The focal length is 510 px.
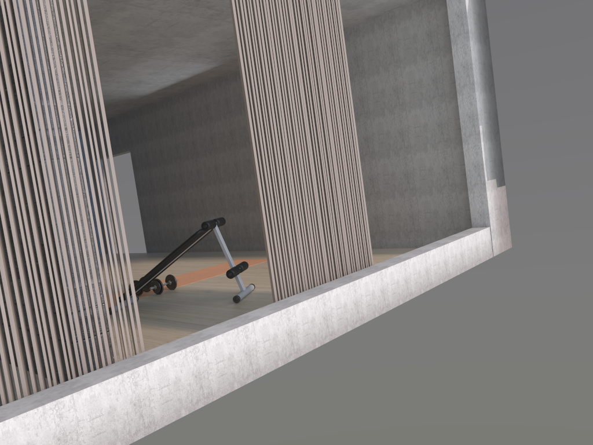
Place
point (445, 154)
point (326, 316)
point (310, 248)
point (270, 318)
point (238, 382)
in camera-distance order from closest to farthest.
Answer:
point (238, 382), point (270, 318), point (326, 316), point (310, 248), point (445, 154)

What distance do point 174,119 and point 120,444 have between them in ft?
24.5

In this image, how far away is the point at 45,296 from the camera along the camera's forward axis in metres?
2.21

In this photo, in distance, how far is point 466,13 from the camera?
5042 millimetres

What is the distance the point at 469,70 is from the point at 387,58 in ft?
4.01

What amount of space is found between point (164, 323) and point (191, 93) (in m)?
5.36

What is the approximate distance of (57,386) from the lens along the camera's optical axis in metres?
2.18

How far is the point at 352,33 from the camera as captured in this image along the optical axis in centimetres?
632

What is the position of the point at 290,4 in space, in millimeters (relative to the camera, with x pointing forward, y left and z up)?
(3471, 41, 1470)

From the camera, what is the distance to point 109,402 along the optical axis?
86.0 inches

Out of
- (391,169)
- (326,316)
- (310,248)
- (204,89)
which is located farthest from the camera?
(204,89)

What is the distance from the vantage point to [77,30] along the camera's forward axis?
237 centimetres

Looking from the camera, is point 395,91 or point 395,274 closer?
point 395,274

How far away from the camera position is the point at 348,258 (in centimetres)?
380

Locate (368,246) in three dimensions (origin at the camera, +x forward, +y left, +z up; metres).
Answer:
(3.99, -0.56, -0.19)

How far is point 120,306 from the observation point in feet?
16.1

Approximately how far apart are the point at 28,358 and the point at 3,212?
0.62 m

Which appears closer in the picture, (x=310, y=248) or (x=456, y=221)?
(x=310, y=248)

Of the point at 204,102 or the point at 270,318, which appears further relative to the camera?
the point at 204,102

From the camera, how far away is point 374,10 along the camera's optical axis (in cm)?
577

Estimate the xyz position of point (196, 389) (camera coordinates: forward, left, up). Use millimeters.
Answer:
(2508, 491, -813)

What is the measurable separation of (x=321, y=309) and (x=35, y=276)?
1.67 m

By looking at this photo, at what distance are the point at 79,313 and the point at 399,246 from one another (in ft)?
14.1
